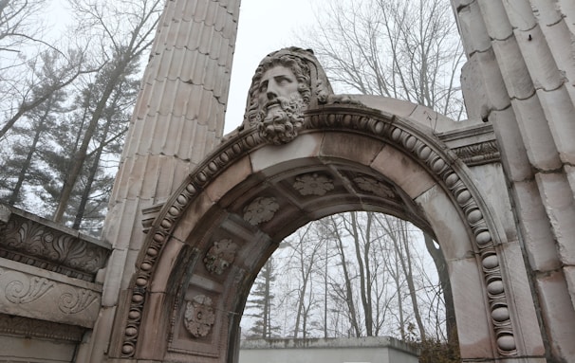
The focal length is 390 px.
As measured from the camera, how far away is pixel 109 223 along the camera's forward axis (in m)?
4.91

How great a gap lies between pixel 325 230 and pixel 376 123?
16915 millimetres

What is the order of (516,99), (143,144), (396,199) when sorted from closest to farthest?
(516,99) → (396,199) → (143,144)

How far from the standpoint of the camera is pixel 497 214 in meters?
2.62

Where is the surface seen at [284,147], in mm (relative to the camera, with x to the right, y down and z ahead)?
(-34, -346, 3930)

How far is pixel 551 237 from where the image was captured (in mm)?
2217

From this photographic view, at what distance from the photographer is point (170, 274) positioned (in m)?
4.03

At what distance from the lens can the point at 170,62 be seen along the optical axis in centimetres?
597

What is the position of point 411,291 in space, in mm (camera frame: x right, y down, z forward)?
(4996, 4441, 15656)

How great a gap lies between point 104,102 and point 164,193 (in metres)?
6.48

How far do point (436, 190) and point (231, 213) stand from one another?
7.27ft

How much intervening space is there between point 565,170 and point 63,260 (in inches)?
178

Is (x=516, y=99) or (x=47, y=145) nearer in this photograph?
(x=516, y=99)

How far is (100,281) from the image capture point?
4.48m

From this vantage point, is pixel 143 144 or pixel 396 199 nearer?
pixel 396 199

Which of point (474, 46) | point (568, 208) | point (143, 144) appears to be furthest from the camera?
point (143, 144)

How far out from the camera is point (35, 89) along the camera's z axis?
9164 millimetres

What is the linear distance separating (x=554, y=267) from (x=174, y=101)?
4.96 meters

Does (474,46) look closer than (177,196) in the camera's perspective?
Yes

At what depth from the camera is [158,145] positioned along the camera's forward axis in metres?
5.32

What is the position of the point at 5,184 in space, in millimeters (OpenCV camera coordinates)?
(-6065, 61, 8336)

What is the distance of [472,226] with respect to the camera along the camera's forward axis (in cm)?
268

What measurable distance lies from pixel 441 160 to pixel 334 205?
1931mm
